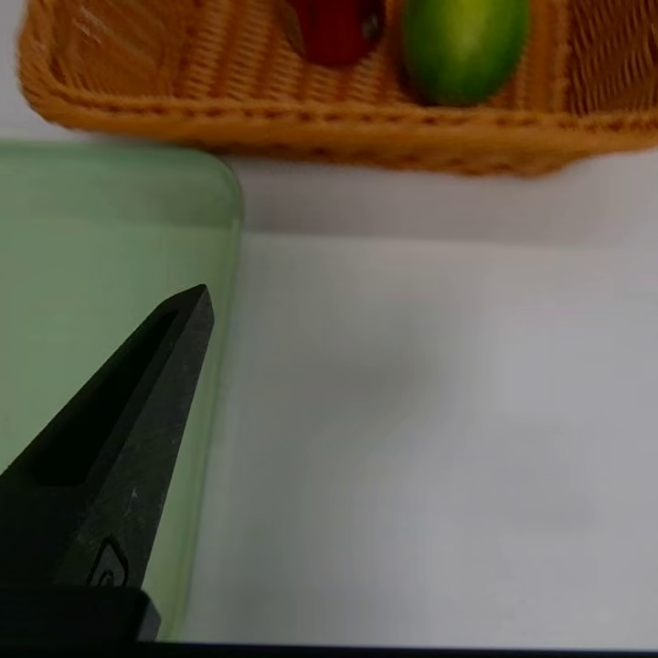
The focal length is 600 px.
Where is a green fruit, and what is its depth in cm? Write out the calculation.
Position in the image: (463, 33)
Endpoints: (404, 52), (521, 52)
Size in pixels = 521 - 404 = 117 px
Physical size ≈ 5.7 cm
Depth = focal length × physical size / size in pixels = 600 × 5.7 / 117 = 29.2 cm
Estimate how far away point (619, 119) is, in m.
0.24
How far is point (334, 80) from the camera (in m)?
0.34
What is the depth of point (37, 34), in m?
0.26
